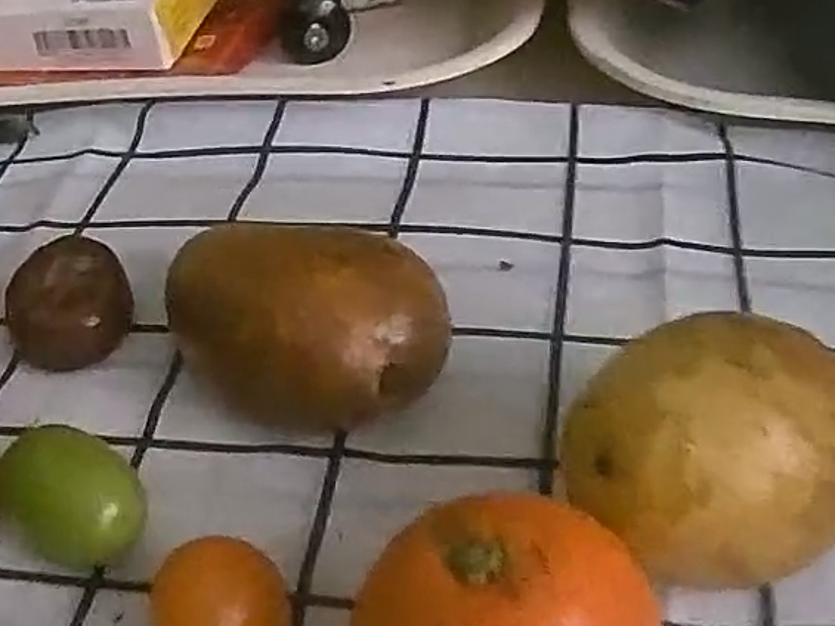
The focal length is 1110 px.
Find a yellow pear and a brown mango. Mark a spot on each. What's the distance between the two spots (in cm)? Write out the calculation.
Yellow pear: at (721, 446), depth: about 18.6 cm
Brown mango: at (308, 321), depth: about 22.6 cm
Difference in the image plane: about 8.3 cm
Depth difference = 22.6 - 18.6 = 4.0 cm
Distance = sqrt(difference in the image plane^2 + depth difference^2) = sqrt(8.3^2 + 4.0^2) = 9.2 cm
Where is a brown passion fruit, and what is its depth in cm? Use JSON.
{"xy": [67, 303], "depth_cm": 25.3}
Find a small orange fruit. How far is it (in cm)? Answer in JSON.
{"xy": [222, 613], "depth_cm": 19.3}
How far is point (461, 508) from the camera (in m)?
0.176
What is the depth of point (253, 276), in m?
0.234
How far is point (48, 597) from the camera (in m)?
0.214
